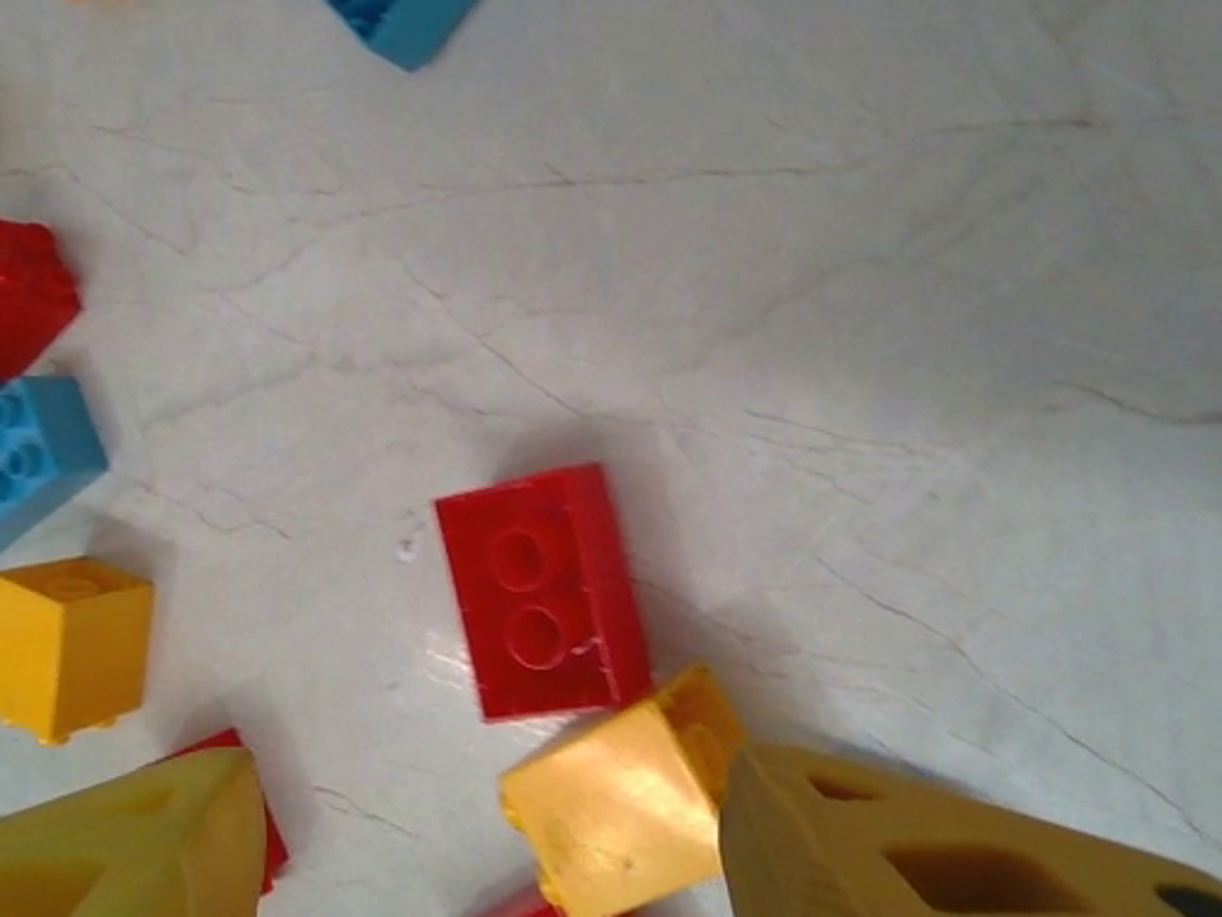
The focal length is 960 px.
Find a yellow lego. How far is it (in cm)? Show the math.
Location: (619, 804)
Edge pixels: (598, 718), (680, 889)
Apparent size = √((680 − 598)² + (889 − 718)²) = 190 px
Physical size ≈ 3.3 cm
Depth = focal length × physical size ÷ apparent size = 960 × 3.3 ÷ 190 = 16.7 cm
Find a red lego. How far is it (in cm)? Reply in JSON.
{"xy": [541, 590], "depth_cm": 19.2}
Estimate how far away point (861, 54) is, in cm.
17.9
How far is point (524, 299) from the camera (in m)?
0.21
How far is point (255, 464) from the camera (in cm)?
25.4
